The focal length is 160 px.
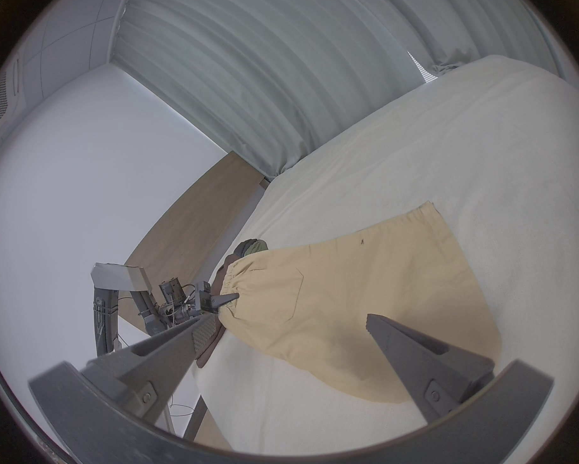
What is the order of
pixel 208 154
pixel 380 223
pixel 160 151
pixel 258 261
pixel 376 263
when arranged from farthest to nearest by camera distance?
pixel 208 154 > pixel 160 151 > pixel 258 261 > pixel 380 223 > pixel 376 263

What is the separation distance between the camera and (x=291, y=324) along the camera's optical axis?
0.251 meters

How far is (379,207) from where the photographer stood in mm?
321

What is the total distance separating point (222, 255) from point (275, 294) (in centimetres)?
85.4

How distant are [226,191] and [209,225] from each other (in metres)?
0.318

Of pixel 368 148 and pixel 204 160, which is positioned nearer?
pixel 368 148

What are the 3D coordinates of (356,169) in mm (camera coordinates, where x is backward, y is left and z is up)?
(-497, -221, 206)

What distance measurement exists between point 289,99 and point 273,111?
0.470 ft

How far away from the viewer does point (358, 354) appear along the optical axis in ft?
0.505

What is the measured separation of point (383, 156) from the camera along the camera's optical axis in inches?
16.86

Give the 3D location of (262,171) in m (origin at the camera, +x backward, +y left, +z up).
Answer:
(-1.454, 0.244, 0.551)

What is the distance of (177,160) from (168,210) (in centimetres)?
45.4

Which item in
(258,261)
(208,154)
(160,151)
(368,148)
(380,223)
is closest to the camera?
(380,223)

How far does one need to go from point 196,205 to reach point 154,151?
59.4 centimetres

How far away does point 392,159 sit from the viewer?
0.385m

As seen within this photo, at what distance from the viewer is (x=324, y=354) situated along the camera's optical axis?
0.184 meters

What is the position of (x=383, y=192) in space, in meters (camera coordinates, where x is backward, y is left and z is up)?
(-0.334, -0.212, 0.088)

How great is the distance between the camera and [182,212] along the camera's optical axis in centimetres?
97.4

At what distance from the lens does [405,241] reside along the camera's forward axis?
220 mm

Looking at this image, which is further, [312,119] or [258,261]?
[312,119]

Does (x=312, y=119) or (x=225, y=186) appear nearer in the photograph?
(x=312, y=119)

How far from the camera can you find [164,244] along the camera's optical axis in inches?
33.51

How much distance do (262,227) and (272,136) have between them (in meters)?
0.823
